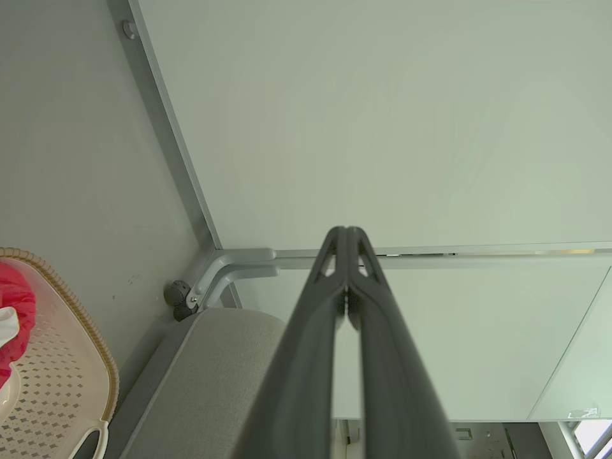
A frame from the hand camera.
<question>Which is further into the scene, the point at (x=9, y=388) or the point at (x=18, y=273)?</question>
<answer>the point at (x=9, y=388)</answer>
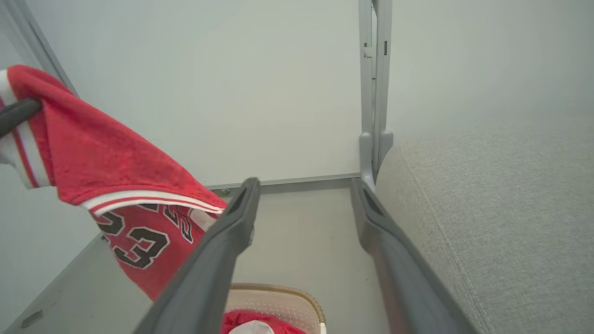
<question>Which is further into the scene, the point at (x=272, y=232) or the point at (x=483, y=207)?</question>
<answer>the point at (x=272, y=232)</answer>
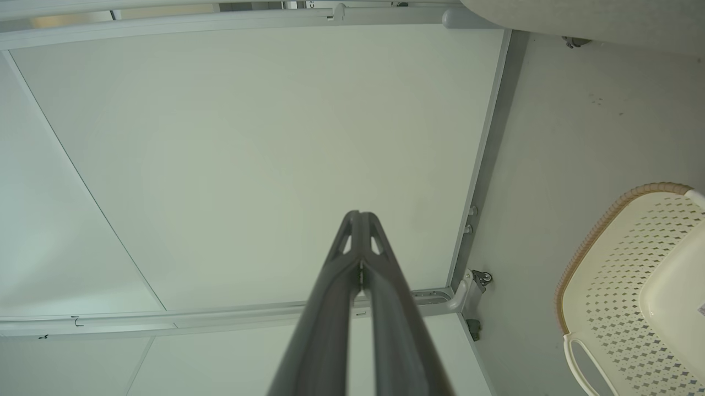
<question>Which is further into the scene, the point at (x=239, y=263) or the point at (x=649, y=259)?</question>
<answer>the point at (x=239, y=263)</answer>
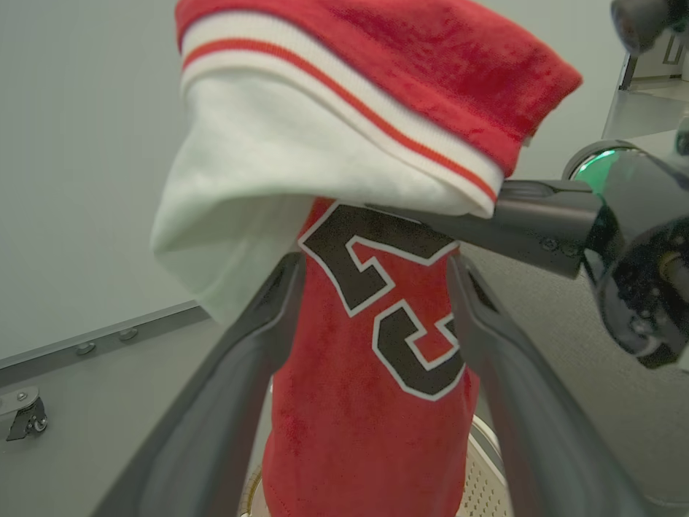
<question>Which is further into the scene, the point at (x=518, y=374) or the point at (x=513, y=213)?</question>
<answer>the point at (x=513, y=213)</answer>
